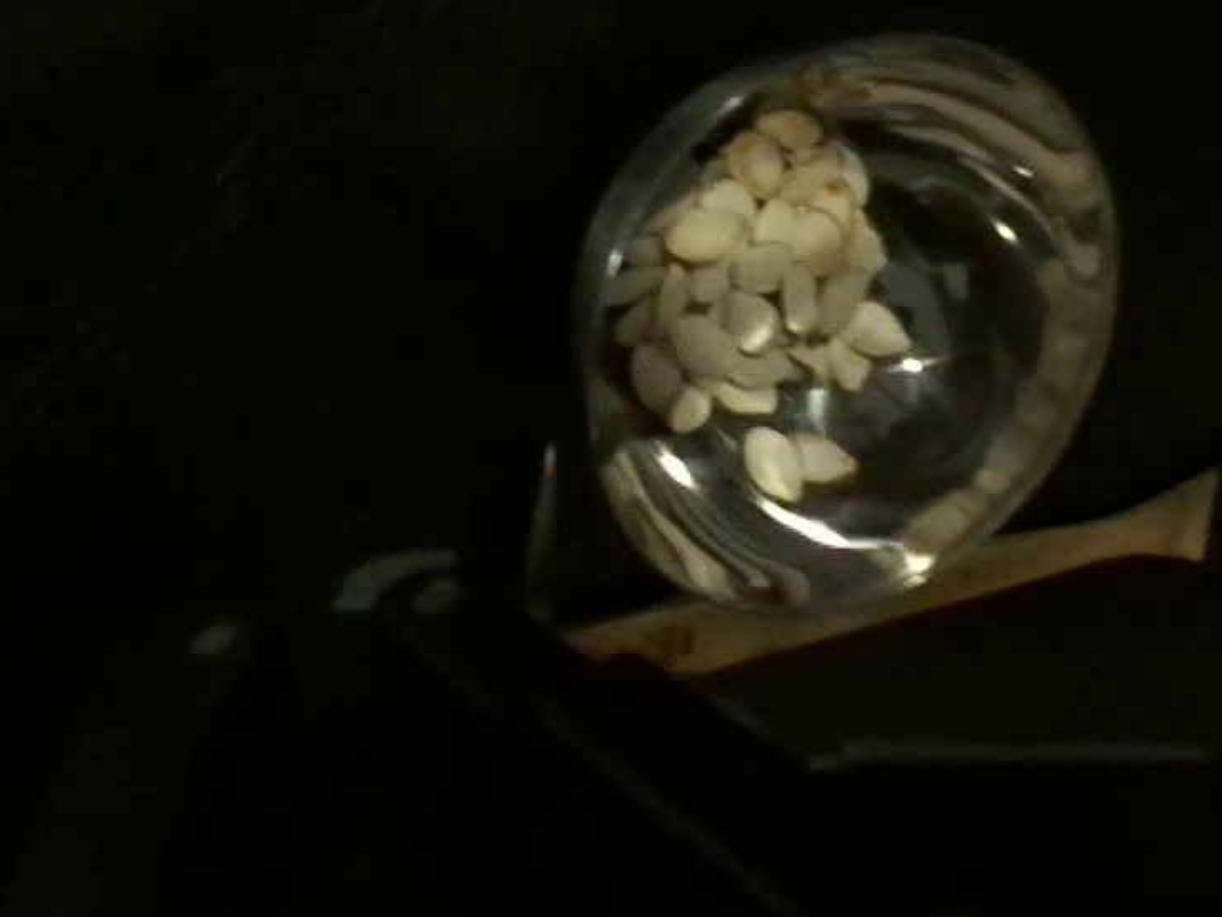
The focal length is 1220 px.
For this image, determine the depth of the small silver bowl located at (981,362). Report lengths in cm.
Estimated at 27.4cm.

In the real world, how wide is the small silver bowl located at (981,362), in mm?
My estimate is 114mm.

